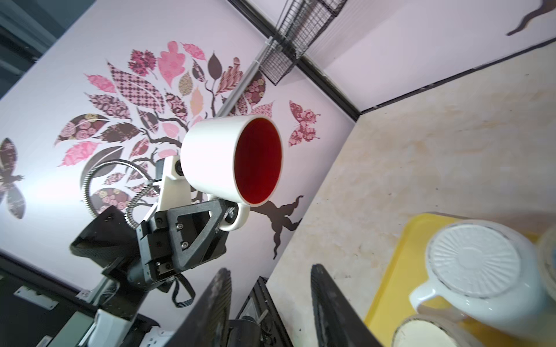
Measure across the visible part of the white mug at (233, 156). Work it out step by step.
True size ≈ 9.9 cm
Opposite edges: (208, 119), (265, 202)
Apparent size = sqrt((265 - 208)^2 + (202 - 119)^2) = 101 px
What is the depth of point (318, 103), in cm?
82.0
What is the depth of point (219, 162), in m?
0.17
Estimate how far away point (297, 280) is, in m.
0.55
